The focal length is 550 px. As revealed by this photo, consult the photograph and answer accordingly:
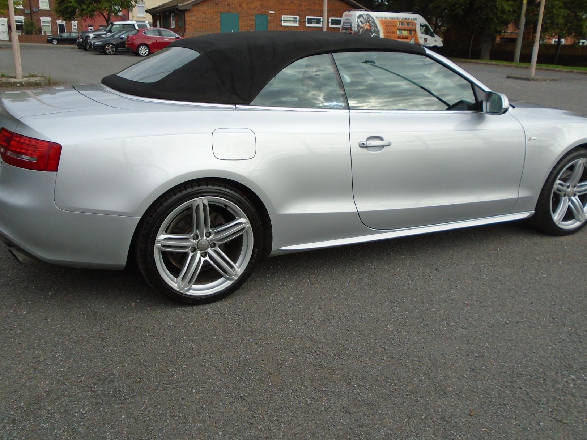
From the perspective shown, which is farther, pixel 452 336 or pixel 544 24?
pixel 544 24

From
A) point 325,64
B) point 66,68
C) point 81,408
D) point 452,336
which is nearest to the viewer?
point 81,408

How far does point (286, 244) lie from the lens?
3.33 metres

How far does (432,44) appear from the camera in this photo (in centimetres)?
3336

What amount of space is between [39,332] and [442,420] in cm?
201

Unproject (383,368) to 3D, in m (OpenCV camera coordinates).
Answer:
(0.43, 0.71, 2.63)

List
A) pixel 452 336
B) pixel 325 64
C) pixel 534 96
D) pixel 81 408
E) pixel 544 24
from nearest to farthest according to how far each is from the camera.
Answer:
pixel 81 408
pixel 452 336
pixel 325 64
pixel 534 96
pixel 544 24

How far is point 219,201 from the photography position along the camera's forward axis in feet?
9.91

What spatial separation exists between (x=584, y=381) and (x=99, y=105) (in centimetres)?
287

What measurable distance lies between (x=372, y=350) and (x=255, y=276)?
1090mm

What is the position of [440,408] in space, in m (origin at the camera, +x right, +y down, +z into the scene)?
(0.63, 0.80, 2.37)

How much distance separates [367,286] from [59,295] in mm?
1860

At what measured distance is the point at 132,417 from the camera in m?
2.24

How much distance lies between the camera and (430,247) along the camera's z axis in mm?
4152

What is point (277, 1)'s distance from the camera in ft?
135

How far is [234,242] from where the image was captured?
327 centimetres

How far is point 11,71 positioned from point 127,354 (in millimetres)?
17935

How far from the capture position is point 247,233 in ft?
10.4

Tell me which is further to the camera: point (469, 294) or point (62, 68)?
point (62, 68)

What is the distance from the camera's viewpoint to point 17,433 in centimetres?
212

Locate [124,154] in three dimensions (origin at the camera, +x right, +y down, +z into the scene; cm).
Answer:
(-86, -33, 277)

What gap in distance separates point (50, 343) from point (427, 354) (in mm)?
1879
